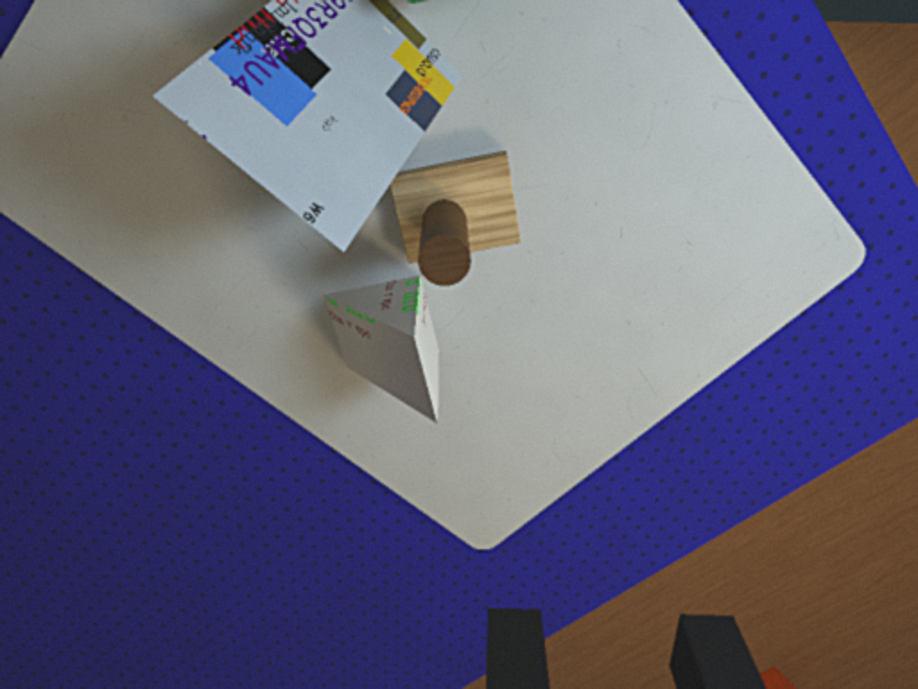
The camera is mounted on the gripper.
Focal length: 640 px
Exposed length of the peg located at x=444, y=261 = 0.065 m
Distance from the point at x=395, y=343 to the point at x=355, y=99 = 0.121 m
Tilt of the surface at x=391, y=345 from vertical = 36 degrees
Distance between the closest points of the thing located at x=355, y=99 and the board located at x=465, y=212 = 0.004 m
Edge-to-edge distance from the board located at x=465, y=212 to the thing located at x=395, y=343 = 0.012 m
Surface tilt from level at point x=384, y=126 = 60 degrees
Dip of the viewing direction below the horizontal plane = 63 degrees
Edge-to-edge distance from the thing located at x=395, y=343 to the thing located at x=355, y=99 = 0.062 m
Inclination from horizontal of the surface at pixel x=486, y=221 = 0 degrees
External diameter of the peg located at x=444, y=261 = 0.025 m
